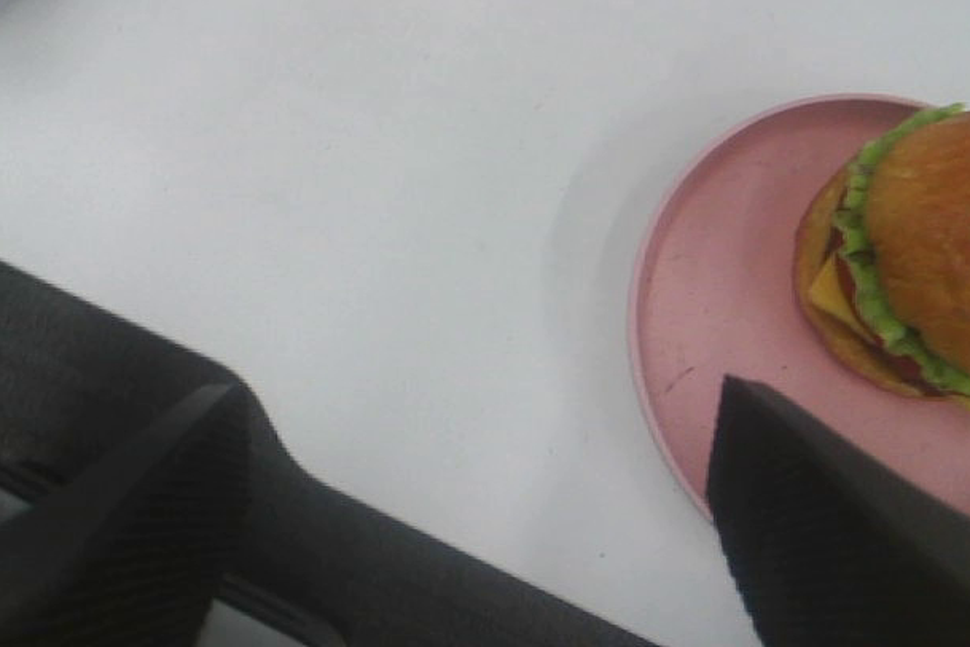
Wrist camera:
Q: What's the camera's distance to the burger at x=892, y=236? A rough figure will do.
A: 29 cm
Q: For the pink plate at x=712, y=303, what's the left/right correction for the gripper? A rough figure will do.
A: 11 cm right
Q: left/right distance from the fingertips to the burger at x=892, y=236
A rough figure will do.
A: 15 cm right
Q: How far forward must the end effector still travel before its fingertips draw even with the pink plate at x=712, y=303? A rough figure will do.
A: 21 cm
